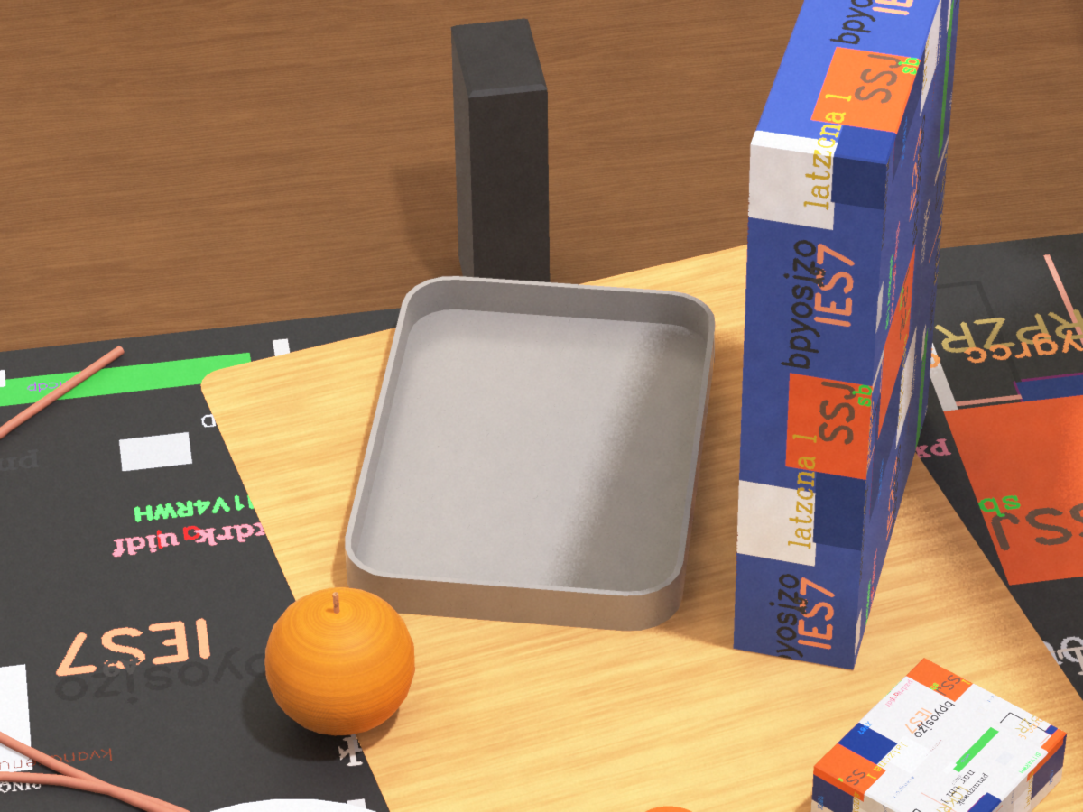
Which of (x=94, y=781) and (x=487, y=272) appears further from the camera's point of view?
(x=487, y=272)

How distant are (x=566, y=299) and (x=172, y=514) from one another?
229 mm

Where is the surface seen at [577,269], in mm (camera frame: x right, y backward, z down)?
(33, -3258, -127)

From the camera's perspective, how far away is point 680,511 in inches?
63.58

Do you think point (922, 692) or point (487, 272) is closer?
point (922, 692)

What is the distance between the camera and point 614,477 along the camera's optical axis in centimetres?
163.3

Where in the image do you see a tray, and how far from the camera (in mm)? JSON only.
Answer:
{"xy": [535, 454], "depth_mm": 1646}

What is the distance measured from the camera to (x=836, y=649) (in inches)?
60.37

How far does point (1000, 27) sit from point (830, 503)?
213.8 centimetres

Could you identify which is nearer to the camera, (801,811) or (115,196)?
(801,811)

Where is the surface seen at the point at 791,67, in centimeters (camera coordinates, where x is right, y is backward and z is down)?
(10.0, -140.7, -13.6)

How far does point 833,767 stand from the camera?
145.5 cm

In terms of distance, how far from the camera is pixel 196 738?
151.4 cm

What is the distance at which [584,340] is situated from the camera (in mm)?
1709

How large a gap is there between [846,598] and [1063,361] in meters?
0.245

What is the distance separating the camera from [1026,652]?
1547 mm

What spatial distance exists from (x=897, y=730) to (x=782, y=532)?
3.84 inches

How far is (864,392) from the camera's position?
4.709ft
